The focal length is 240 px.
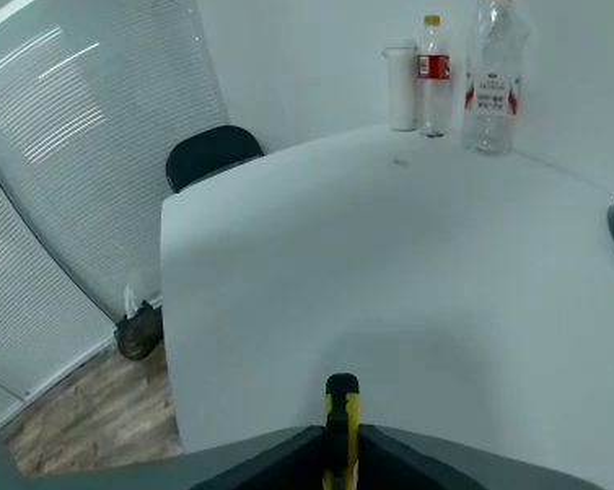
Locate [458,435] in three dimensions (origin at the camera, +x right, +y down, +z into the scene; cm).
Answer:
(8.0, 9.9, 9.0)

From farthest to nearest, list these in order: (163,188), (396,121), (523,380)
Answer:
1. (163,188)
2. (396,121)
3. (523,380)

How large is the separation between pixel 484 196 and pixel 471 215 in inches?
2.22

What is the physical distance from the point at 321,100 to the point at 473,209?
2.552 feet

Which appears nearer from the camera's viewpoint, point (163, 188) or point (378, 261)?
point (378, 261)

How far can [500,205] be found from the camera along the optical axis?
0.244m

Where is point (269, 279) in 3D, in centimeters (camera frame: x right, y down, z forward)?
(-3.5, 3.1, 22.8)

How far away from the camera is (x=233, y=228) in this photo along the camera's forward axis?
12.76 inches

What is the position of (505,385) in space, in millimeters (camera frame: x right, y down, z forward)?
(119, 79, 101)

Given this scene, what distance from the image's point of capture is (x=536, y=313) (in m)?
0.131

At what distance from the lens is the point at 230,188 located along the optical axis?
448 mm

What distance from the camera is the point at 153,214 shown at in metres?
1.244

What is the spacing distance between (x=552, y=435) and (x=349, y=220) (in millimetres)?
259

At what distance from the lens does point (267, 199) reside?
1.206ft

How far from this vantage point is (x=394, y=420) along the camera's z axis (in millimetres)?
107

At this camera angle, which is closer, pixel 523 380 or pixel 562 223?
pixel 523 380

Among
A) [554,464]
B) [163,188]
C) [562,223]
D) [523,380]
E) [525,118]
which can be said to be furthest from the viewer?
[163,188]

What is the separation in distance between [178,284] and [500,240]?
33.8 centimetres

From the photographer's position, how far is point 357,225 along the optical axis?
0.264 metres

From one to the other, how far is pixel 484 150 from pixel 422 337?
1.334 feet

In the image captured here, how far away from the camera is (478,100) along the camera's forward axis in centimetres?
33.7

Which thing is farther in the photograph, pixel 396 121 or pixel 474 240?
pixel 396 121

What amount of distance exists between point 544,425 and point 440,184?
0.296m
